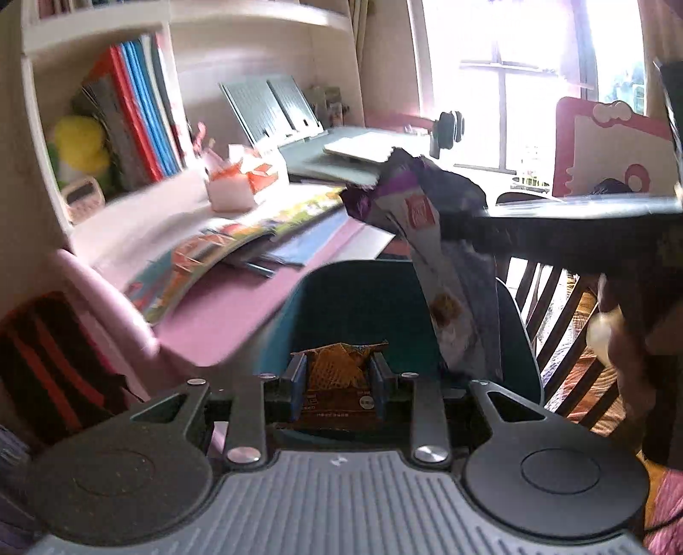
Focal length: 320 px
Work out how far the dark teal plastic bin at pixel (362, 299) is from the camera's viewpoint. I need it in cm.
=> roughly 36.9 cm
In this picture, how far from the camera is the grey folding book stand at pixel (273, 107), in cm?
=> roughly 77.6 cm
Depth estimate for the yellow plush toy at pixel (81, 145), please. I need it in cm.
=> roughly 38.0 cm
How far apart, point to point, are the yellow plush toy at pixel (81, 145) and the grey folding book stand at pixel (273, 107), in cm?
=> roughly 53.7 cm
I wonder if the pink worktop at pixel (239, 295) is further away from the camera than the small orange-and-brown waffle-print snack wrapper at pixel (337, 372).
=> yes
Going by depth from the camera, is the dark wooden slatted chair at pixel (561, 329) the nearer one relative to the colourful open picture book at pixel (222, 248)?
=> no
